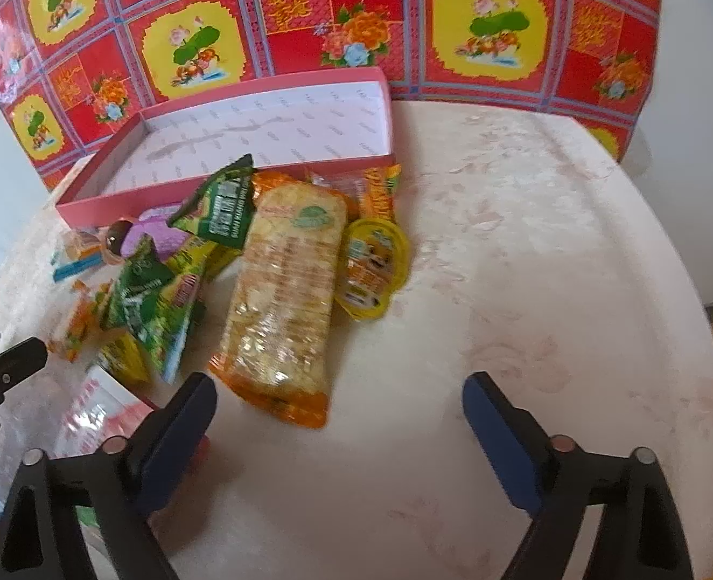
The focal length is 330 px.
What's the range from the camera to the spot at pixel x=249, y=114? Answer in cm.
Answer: Approximately 28.9 cm.
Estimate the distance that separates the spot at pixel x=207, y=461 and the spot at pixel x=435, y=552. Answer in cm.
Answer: The distance is about 9.8 cm.
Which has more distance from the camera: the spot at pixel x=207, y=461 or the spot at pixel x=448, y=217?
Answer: The spot at pixel x=448, y=217 is farther.
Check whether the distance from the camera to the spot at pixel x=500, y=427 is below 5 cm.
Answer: Nope.
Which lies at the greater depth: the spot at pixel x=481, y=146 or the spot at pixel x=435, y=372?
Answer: The farther one is the spot at pixel x=481, y=146.
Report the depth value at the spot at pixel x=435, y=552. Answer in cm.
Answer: About 9.0 cm.
